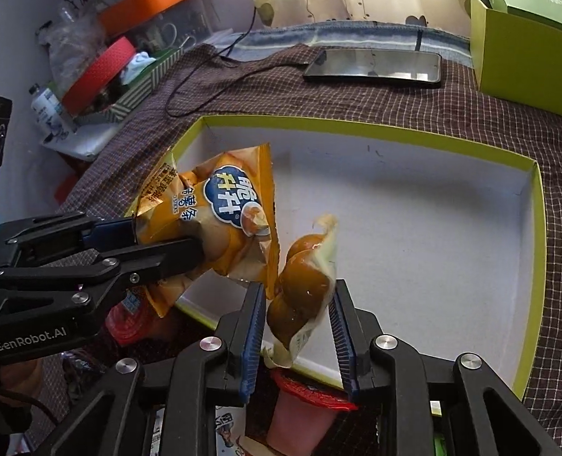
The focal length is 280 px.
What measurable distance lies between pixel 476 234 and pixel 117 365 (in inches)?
7.56

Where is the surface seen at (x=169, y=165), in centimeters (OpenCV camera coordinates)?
(-6.5, -3.6, 15.3)

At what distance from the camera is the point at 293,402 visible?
10.5cm

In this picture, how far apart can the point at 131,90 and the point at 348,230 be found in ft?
1.676

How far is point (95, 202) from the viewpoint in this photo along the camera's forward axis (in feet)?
0.984

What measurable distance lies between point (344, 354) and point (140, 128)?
1.360 feet

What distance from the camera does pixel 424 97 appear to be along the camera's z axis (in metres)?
0.234

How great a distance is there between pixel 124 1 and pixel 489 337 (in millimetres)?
807

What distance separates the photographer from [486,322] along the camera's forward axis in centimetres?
12.1

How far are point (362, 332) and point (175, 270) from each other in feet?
0.293

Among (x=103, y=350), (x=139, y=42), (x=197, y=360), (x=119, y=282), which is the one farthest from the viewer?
(x=139, y=42)

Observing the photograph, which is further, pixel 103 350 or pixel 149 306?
pixel 103 350

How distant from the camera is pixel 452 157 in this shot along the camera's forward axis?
0.157 metres

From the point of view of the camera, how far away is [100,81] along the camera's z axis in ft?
1.430

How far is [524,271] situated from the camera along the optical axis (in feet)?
0.386

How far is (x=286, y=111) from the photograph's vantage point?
275 mm

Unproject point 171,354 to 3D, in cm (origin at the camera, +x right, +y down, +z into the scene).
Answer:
(-7.5, 8.7, 17.0)

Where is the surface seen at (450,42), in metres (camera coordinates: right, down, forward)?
(0.237, -0.260, 0.282)

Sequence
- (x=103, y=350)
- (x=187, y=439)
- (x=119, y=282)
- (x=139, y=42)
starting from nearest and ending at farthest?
(x=187, y=439) < (x=119, y=282) < (x=103, y=350) < (x=139, y=42)

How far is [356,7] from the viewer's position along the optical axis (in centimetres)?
38.2

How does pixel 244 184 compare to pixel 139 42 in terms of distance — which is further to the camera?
pixel 139 42

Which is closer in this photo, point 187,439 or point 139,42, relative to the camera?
point 187,439

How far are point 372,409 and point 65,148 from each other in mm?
767
